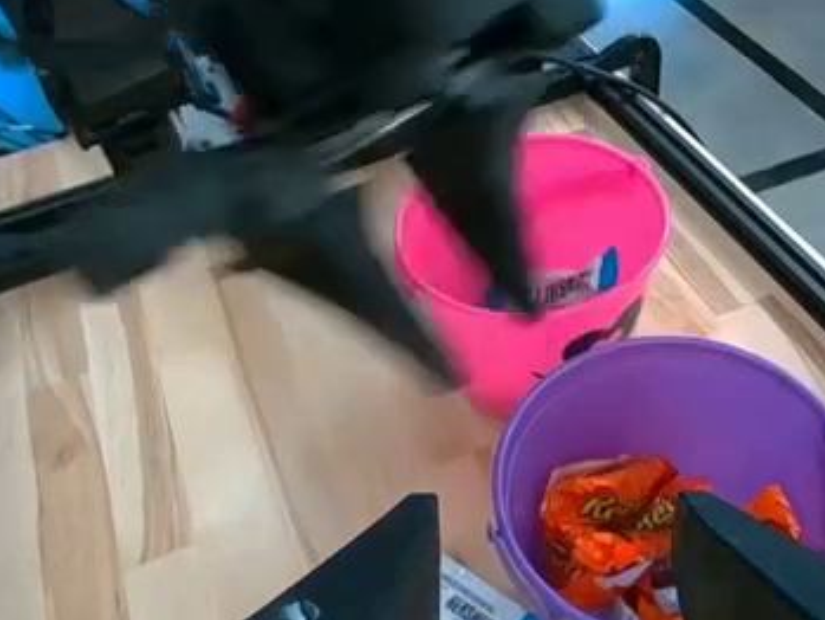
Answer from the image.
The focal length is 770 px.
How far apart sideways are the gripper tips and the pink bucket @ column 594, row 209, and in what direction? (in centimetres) right by 4.4 centimetres
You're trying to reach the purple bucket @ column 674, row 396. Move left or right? right
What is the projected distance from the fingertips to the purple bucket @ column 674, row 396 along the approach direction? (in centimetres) about 25.1 centimetres
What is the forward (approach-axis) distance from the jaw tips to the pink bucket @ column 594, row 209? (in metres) about 0.382 metres
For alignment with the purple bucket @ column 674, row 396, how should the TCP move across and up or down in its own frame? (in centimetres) right by 7.1 centimetres, down by 7.0 centimetres
